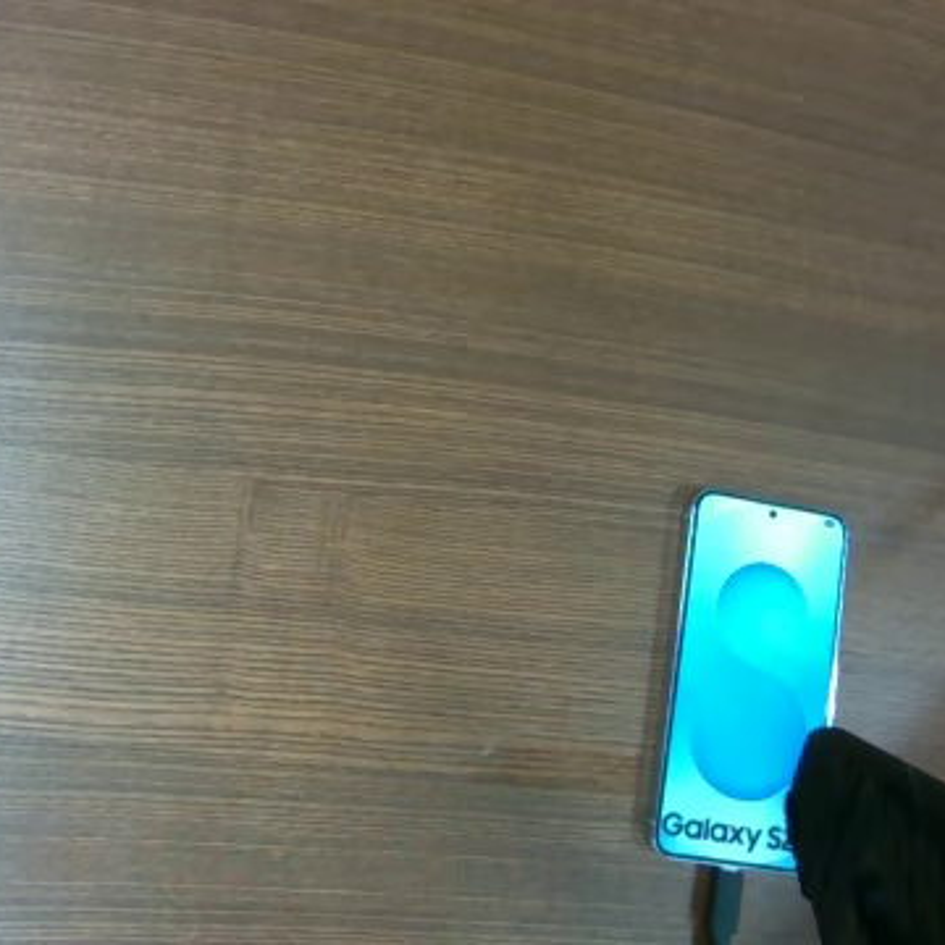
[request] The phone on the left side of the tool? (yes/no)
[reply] no
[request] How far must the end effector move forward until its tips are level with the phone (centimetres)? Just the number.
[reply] 21.4
